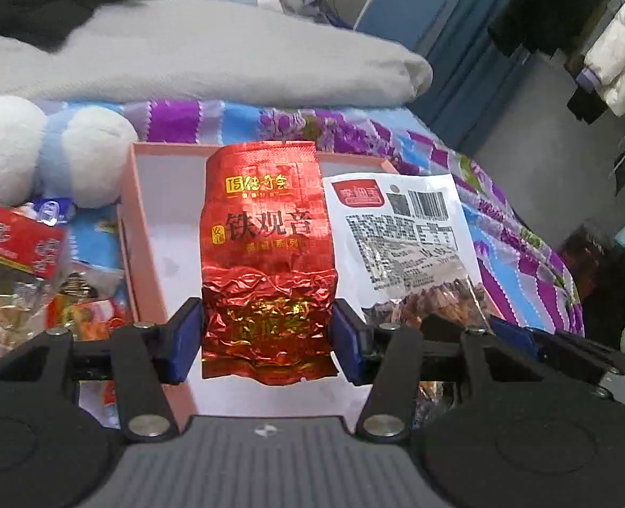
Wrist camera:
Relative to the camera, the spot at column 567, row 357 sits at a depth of 187 mm.
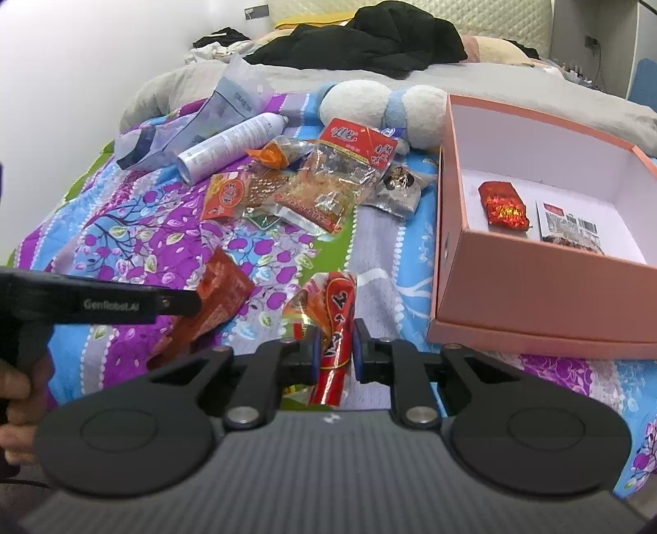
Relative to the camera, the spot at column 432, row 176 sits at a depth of 363 mm.
